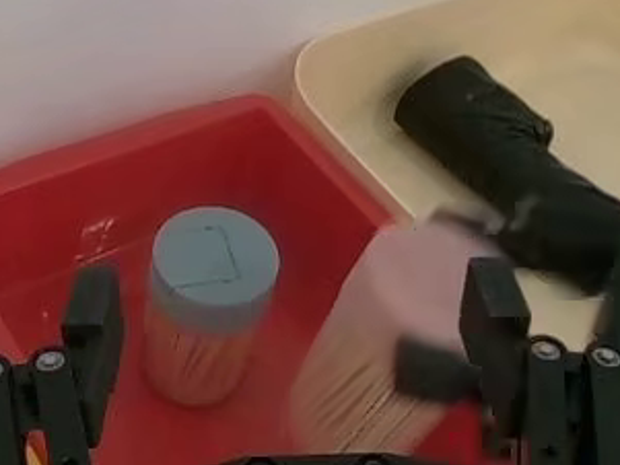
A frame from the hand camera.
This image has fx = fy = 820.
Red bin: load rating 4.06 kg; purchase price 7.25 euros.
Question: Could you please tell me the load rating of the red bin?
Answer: 4.06 kg

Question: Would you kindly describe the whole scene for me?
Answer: A red bin holds a clear container with a blue-grey lid, and a blurry container with a pink top is seen at the bin's right side. Next to the bin is a cream tray with a black bundle in it. Dark gripper parts show along the lower edges of the photo.

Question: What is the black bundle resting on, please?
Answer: It is resting in a cream-coloured tray.

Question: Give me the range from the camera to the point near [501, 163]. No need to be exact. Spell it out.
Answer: eighteen inches

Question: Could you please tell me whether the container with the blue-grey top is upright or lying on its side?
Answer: Upright

